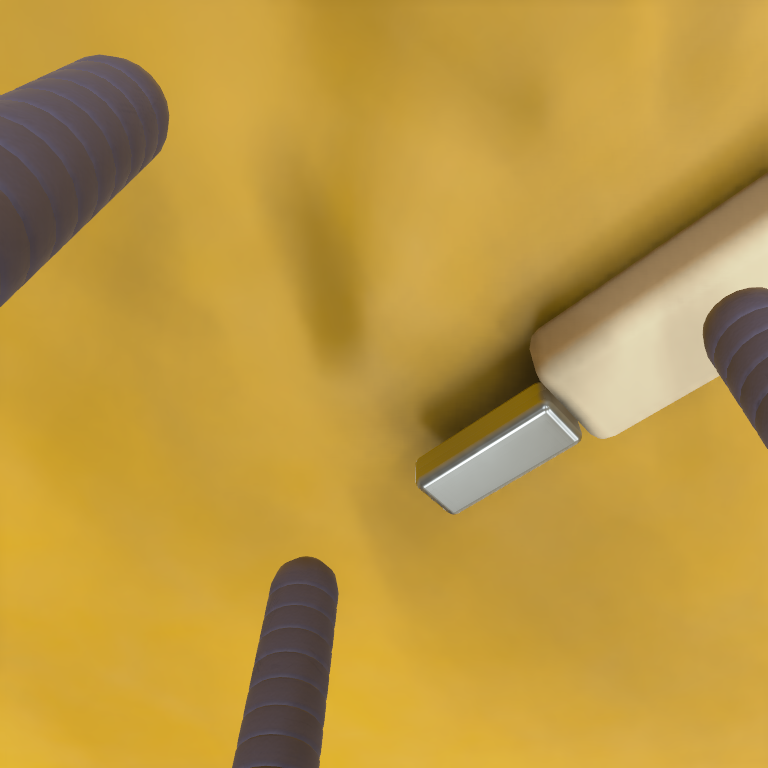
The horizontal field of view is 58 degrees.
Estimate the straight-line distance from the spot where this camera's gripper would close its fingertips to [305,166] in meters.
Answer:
0.068

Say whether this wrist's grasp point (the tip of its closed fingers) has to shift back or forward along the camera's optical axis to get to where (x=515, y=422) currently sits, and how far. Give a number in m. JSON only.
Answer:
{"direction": "forward", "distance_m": 0.055}

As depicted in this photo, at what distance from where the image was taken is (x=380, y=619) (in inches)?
11.52

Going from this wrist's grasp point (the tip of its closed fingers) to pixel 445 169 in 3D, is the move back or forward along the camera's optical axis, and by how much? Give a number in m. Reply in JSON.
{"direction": "forward", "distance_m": 0.037}

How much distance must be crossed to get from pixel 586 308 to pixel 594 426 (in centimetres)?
3.4

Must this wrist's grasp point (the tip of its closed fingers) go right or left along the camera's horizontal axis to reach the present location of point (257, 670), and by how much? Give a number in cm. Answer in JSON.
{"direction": "left", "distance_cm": 2.9}

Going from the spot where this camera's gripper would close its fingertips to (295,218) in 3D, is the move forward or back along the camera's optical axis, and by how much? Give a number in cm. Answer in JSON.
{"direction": "forward", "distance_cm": 4.6}

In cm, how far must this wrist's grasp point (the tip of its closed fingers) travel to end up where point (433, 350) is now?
7.2

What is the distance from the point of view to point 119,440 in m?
0.236

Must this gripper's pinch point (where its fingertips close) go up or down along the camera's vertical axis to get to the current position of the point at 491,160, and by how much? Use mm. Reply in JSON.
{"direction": "up", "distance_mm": 53}

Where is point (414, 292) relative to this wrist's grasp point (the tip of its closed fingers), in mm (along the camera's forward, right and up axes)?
(59, 7, 22)

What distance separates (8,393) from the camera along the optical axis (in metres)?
0.225

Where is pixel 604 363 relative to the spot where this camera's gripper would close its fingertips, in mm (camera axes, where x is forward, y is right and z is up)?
(43, 57, 1)

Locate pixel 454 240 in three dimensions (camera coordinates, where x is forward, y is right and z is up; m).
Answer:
(0.190, 0.019, 0.040)

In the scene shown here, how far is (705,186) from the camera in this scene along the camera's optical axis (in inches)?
7.07

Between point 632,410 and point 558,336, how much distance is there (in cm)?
3.0

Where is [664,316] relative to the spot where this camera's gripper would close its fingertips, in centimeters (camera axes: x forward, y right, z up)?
(3.4, 6.9, 1.3)

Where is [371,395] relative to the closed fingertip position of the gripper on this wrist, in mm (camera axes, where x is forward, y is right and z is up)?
(81, -6, -8)

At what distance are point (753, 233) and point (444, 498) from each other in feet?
0.363

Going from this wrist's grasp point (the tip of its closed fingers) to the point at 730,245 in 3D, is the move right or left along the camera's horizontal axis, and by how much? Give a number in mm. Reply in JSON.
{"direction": "right", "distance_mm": 82}
